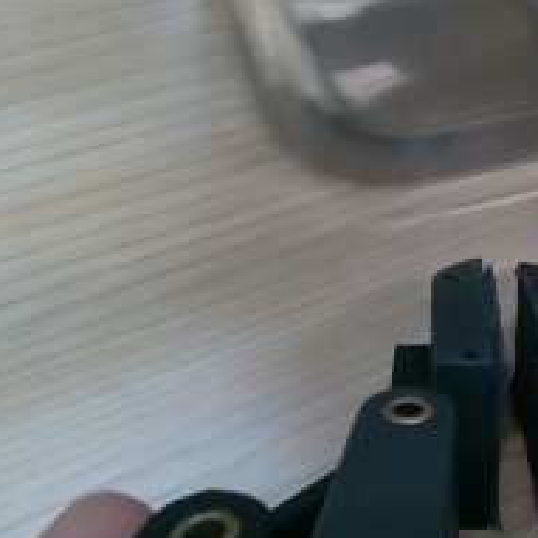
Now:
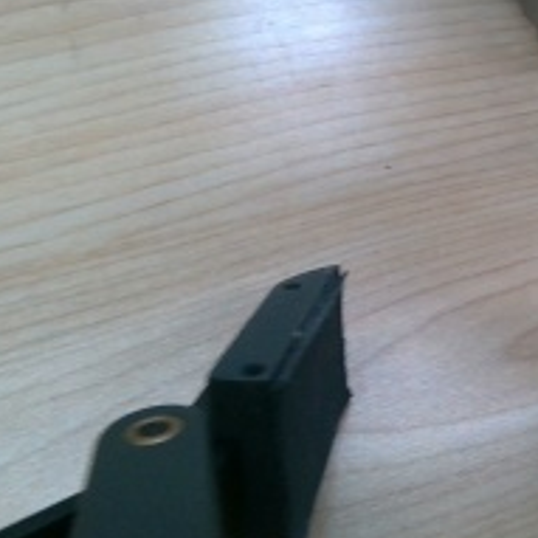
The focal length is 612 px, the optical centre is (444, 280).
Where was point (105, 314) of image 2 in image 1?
out of view
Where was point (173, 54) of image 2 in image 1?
out of view
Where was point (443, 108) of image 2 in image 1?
[120, 237]
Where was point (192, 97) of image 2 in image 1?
out of view
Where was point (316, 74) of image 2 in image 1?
out of view
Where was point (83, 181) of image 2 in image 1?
out of view
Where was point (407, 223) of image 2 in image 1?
[20, 422]
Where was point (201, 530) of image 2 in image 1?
on the gripper
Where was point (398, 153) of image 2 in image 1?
[38, 314]
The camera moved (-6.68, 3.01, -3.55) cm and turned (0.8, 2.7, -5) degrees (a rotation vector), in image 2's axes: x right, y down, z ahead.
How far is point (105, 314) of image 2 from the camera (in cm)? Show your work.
Match in image 1: out of view, so can't triangulate
Depth by eye ≈ 10.7 cm
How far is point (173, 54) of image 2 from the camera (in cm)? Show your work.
Match in image 1: out of view, so can't triangulate
Depth by eye ≈ 14.3 cm
